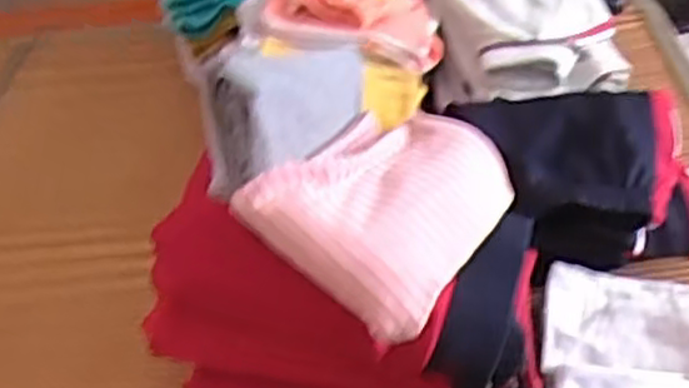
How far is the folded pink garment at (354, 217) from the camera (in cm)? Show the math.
Endpoints: (249, 182), (419, 336)
Real span ≈ 17.1 cm
Apparent span = √((419 - 249)² + (336 - 182)²) = 229 px
Focal length ≈ 860 px
Depth = focal length · real span / apparent span = 860 · 17.1 / 229 = 64.2 cm
